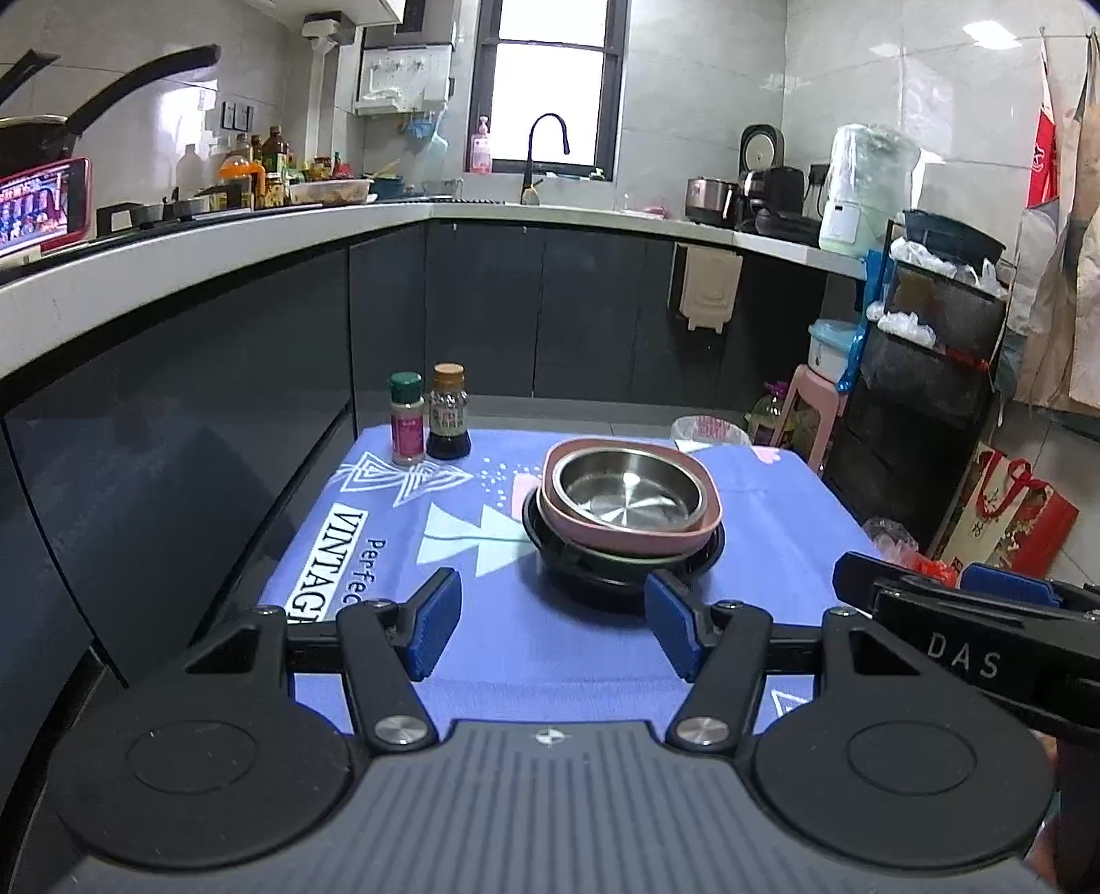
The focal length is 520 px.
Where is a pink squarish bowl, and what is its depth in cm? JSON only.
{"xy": [582, 532], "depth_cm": 35.2}
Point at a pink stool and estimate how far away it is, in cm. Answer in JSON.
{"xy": [819, 393], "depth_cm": 123.3}
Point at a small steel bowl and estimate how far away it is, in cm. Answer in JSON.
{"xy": [628, 488], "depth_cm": 43.5}
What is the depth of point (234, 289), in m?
0.454
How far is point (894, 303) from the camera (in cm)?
88.6
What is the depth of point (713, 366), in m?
1.765
